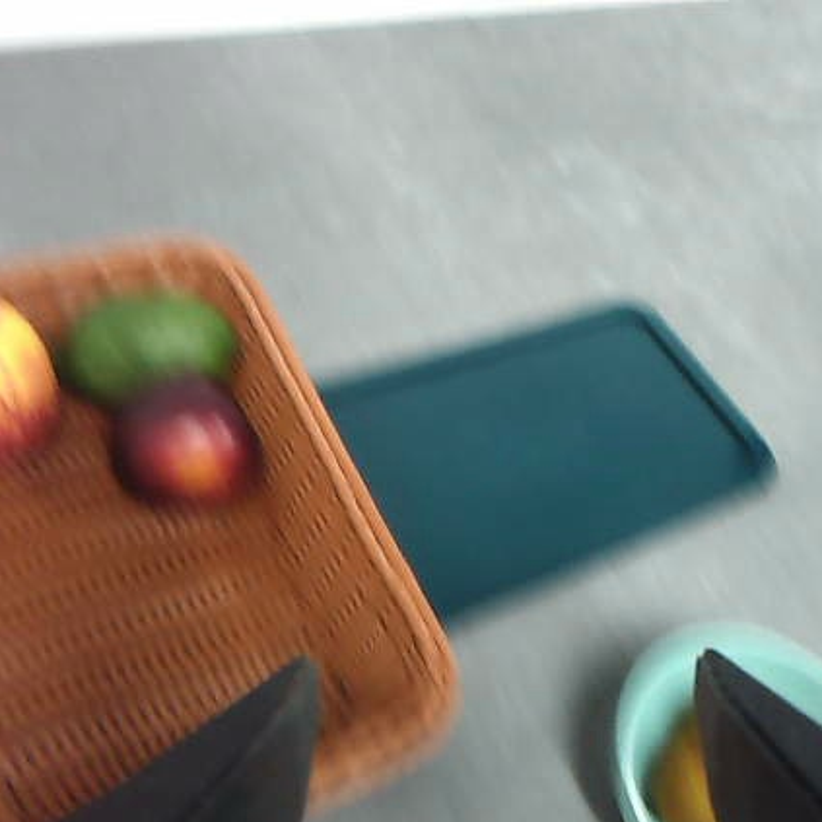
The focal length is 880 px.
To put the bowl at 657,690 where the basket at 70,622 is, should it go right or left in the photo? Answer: Left
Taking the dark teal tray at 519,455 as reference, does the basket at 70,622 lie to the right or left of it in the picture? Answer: Left
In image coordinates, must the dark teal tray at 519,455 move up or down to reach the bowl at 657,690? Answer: Down
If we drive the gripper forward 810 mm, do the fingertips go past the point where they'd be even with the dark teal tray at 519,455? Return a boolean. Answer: True
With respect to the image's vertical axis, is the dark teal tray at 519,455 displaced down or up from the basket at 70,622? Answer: Up
